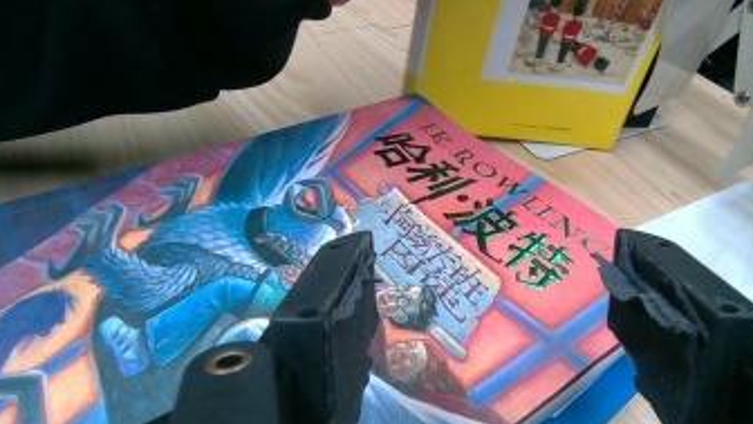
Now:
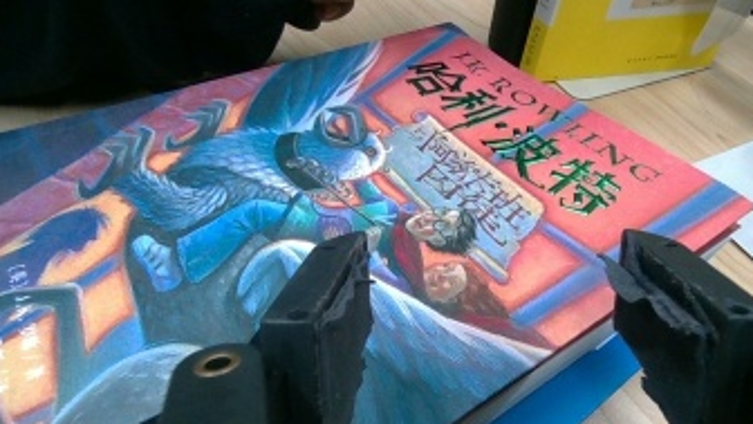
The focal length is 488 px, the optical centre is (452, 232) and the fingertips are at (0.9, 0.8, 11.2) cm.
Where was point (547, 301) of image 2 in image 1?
[502, 379]
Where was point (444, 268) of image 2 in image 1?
[406, 345]
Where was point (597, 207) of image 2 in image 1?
[551, 281]
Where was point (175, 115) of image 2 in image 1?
[148, 191]
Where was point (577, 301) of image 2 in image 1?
[529, 378]
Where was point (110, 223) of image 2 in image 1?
[79, 305]
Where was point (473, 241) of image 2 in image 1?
[434, 317]
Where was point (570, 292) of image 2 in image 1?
[523, 369]
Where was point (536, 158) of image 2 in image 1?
[495, 231]
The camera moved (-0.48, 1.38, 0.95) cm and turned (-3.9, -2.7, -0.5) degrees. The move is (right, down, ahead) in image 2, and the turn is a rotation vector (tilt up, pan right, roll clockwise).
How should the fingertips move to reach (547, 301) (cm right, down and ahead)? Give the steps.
Match in image 1: (502, 379)
Lens distortion: small
With the camera's turn undone = (502, 379) rotated by (3.9, 2.7, 0.5) degrees = (523, 345)
Shift in y = 345 - 301 = 44 px
Pixels from centre = 345 - 232 = 113 px
Depth = (focal length * move down - pixels from centre * move ahead) / shift = (488 * 1.38 - 113 * 0.95) / 44 = (673.44 - 107.35) / 44 = 566.09 / 44 = 12.9 cm
Right of the camera = (x - centre x) * depth / focal length = (547 - 452) * 12.9 / 488 = 2.5 cm
Down from the camera = (y - centre y) * depth / focal length = (301 - 232) * 12.9 / 488 = 1.8 cm
Offset = (right, down, depth) - fingertips = (2.5, 1.8, 12.9) - (0.9, 0.8, 11.2) = (1.6, 1.0, 1.7) cm
Between the fingers? maybe
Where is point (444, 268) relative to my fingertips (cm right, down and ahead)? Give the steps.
Match in image 1: (406, 345)
Lens distortion: small
With the camera's turn undone = (406, 345) rotated by (3.9, 2.7, 0.5) degrees = (429, 310)
Shift in y = 310 - 268 = 42 px
Pixels from centre = 310 - 232 = 78 px
Depth = (focal length * move down - pixels from centre * move ahead) / shift = (488 * 1.38 - 78 * 0.95) / 42 = (673.44 - 74.1) / 42 = 599.34 / 42 = 14.3 cm
Right of the camera = (x - centre x) * depth / focal length = (444 - 452) * 14.3 / 488 = -0.2 cm
Down from the camera = (y - centre y) * depth / focal length = (268 - 232) * 14.3 / 488 = 1.1 cm
Offset = (right, down, depth) - fingertips = (-0.2, 1.1, 14.3) - (0.9, 0.8, 11.2) = (-1.1, 0.3, 3.1) cm
Between the fingers? no
